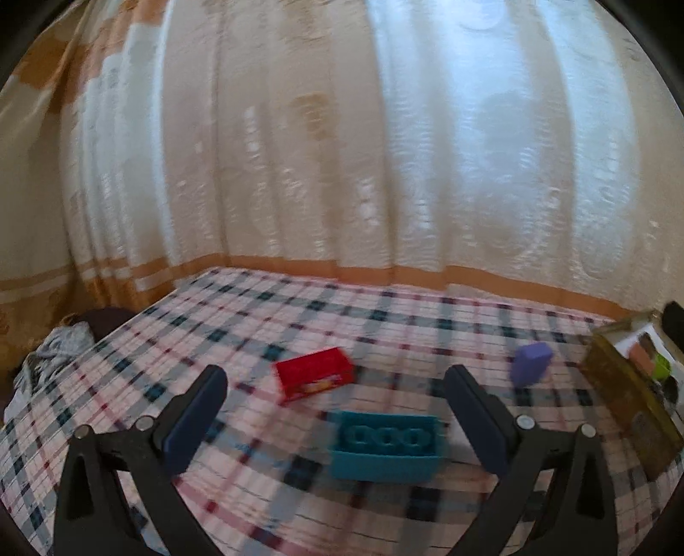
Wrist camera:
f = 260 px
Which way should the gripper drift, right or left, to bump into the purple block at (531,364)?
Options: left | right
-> right
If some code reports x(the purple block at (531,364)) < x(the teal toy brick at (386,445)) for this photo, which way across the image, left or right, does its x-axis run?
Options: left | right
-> left
